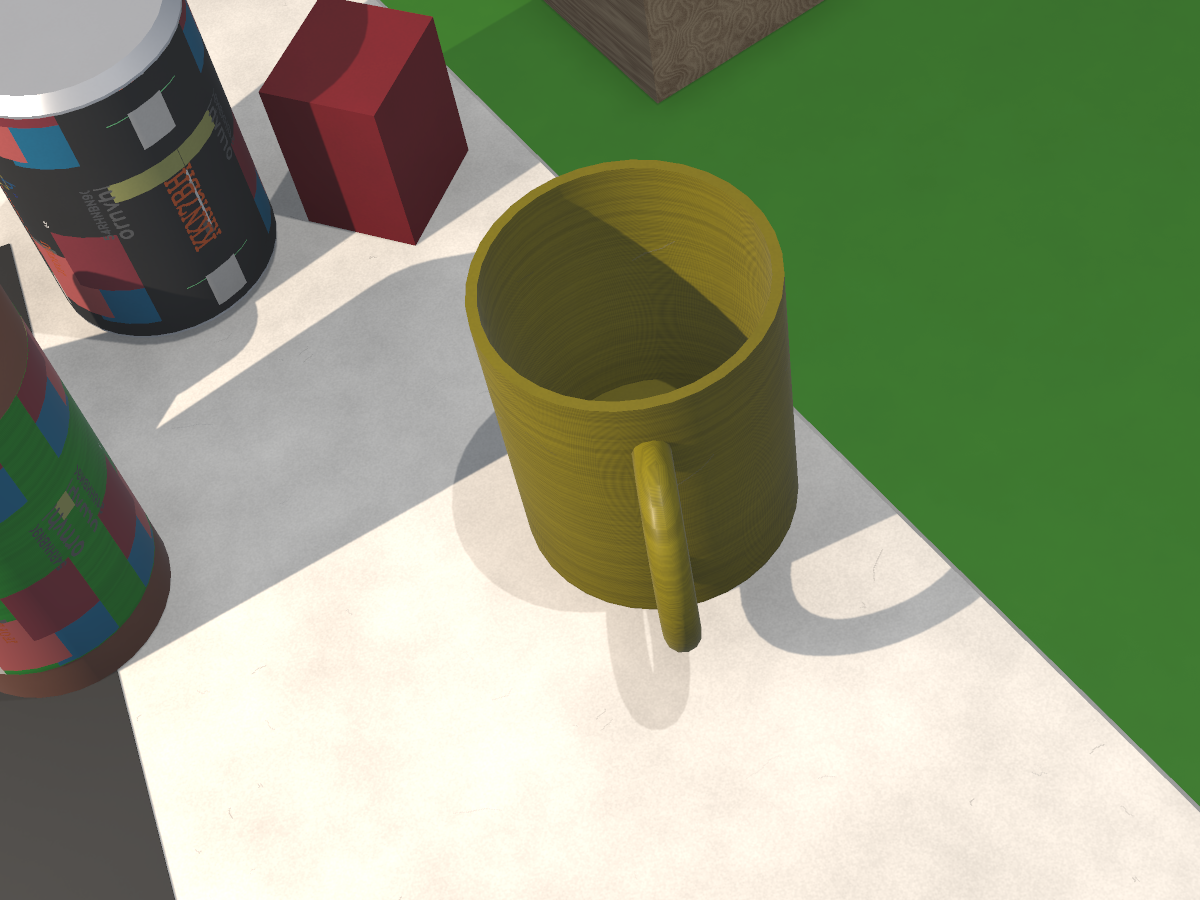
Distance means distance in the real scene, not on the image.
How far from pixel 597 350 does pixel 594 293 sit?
0.026 metres

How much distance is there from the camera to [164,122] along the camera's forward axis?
528 millimetres

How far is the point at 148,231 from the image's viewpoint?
552 mm

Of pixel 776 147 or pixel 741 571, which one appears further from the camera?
pixel 776 147

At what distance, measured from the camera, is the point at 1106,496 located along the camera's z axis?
141.8cm

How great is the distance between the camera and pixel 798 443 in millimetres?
542

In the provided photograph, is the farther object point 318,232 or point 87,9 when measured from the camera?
point 318,232

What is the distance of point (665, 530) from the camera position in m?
0.435

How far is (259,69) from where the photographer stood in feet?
2.166

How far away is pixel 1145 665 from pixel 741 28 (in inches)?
28.17

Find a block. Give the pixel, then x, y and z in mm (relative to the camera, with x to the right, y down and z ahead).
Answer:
[366, 118], at (-71, -101, 556)

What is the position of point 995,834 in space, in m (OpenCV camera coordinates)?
(0.101, 0.099, 0.469)

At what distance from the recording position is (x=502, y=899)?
476 millimetres

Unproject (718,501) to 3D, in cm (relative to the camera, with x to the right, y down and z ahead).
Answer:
(3.1, 1.3, 47.8)

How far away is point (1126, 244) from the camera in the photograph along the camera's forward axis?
155.1 cm

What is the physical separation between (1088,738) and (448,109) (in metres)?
0.287

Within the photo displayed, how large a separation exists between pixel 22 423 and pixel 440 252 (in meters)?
0.186
